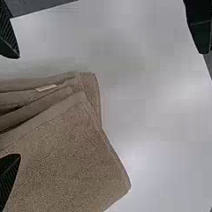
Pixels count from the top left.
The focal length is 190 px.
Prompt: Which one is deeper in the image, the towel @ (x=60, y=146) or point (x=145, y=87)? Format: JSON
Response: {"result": "point (x=145, y=87)"}

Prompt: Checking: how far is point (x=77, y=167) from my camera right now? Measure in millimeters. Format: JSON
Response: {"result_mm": 265}

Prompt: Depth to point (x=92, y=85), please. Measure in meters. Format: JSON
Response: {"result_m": 0.305}

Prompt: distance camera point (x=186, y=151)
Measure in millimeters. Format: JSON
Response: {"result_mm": 486}

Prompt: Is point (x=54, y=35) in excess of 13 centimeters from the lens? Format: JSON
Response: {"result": true}

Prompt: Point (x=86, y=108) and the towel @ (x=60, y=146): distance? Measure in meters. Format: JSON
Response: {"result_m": 0.067}

